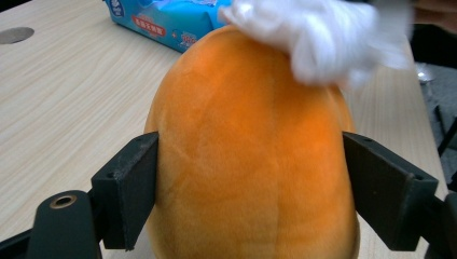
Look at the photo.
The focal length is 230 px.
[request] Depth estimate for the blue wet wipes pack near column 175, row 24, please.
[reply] 26.4 cm
